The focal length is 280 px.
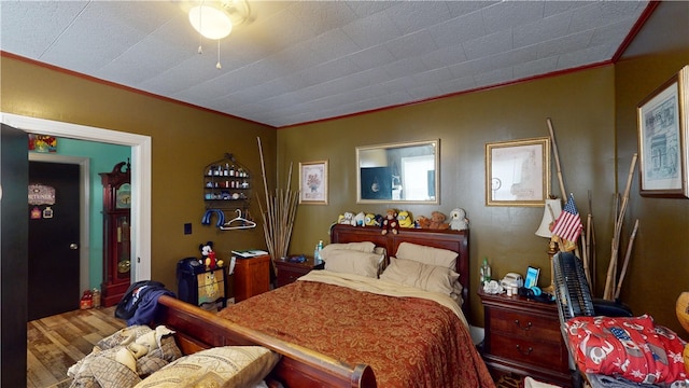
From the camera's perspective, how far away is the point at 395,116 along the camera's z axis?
11.3 ft

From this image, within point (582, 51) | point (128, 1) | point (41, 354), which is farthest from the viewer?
point (41, 354)

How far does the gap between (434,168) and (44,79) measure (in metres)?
3.67

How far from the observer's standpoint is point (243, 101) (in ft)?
10.7

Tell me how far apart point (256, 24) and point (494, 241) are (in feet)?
9.22

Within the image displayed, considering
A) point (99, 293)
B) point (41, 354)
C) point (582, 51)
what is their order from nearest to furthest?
point (582, 51), point (41, 354), point (99, 293)

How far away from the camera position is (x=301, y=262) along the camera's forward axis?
3.68 m

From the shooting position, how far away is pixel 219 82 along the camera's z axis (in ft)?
8.90

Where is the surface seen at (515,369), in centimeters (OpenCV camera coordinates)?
(143, 147, 234)

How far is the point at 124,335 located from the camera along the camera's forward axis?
5.15 feet

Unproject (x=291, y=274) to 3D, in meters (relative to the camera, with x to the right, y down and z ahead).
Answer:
(-0.69, 1.03, 3.60)

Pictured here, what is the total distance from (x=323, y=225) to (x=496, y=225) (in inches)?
86.7

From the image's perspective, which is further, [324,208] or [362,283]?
[324,208]

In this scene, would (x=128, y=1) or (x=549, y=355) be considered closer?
(x=128, y=1)

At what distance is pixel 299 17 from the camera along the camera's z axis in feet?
5.72

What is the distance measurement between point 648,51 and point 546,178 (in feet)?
3.76

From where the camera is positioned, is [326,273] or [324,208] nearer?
[326,273]

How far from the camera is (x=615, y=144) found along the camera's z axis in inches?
91.7

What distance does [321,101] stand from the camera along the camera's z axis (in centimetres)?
329

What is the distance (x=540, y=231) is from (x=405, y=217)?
4.24 feet

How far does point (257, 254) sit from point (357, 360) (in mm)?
2521

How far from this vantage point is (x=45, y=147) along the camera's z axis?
11.7ft

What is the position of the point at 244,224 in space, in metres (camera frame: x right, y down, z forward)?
(-1.41, 0.43, 3.95)
